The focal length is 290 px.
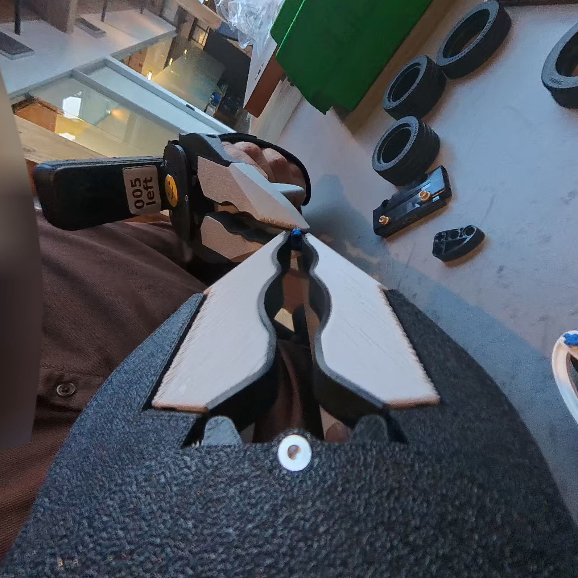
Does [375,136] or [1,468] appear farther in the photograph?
[375,136]

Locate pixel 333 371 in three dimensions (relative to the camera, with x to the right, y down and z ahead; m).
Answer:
(0.011, 0.020, 0.072)

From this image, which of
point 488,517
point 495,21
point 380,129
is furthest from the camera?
point 380,129

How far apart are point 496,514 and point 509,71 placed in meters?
0.222

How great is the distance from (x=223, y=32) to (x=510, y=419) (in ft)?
11.469

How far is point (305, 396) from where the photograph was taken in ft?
1.046

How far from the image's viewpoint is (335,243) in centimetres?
26.4

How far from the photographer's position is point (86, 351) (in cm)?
27.2

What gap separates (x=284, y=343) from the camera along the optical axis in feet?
1.344

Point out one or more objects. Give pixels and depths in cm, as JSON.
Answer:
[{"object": "green bin", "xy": [360, 7], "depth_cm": 24.4}, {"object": "black plate", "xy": [413, 203], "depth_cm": 18.4}, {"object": "small black beam", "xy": [458, 243], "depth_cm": 15.2}]

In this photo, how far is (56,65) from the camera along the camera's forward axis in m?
3.281

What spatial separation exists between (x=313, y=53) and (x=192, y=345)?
315 mm

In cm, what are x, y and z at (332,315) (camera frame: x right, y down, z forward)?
(1.3, 0.7, 8.8)

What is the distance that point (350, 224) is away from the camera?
0.253 metres

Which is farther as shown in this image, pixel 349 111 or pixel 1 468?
pixel 349 111

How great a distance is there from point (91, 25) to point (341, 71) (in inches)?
239.99

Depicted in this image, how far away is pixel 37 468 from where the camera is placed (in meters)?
0.218

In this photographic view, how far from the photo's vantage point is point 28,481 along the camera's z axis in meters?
0.212
